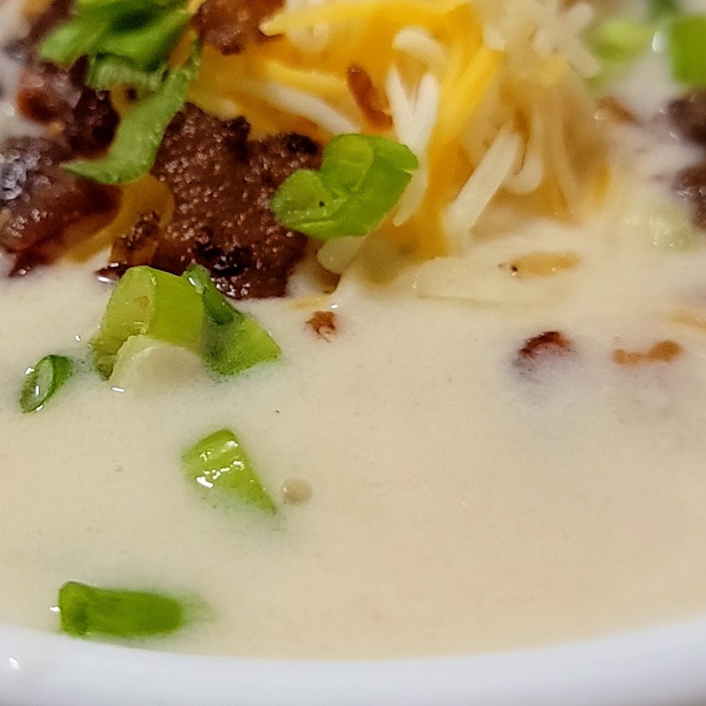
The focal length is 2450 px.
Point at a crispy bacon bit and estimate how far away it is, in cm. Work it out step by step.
Location: (228, 203)
Edge pixels: (209, 114), (248, 297)
Apparent span = √((248 - 209)² + (297 - 114)²) = 187 px
Actual span ≈ 1.2 cm
Distance = focal length × actual span / apparent span = 2450 × 1.2 / 187 = 15.7 cm
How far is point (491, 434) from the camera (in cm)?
14.8
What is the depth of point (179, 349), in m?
0.150
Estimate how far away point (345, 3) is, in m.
0.159
